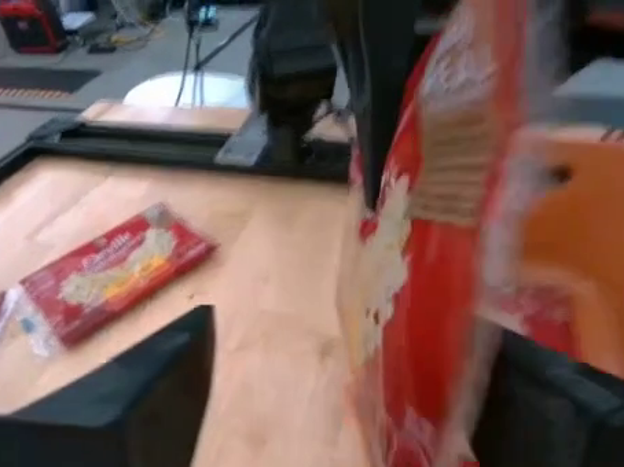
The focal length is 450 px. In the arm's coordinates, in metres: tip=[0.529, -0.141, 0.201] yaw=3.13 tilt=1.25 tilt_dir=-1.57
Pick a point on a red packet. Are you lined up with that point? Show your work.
Red packet: pixel (87, 287)
Spot straight below the gripper: below the picture
Gap right in the picture ≈ -0.194 m
Gap up in the picture ≈ 0.214 m
Picture right, in the arm's axes = (cos(yaw), sin(yaw)) = (cos(3.13), sin(3.13)) = (-1.000, 0.012)
Picture up, in the arm's axes = (-sin(yaw), cos(yaw)) = (-0.012, -1.000)
Move = gap right × picture right + gap up × picture up = -0.194 × (-1.000, 0.012) + 0.214 × (-0.012, -1.000) = (0.191, -0.216) m
Target = tip + move = (0.529, -0.141) + (0.191, -0.216) = (0.720, -0.357) m
Distance to move = √(0.191² + (-0.216)²) = 0.288 m
Lined up (within 0.02 m)? 0.288 ≥ 0.02, so no
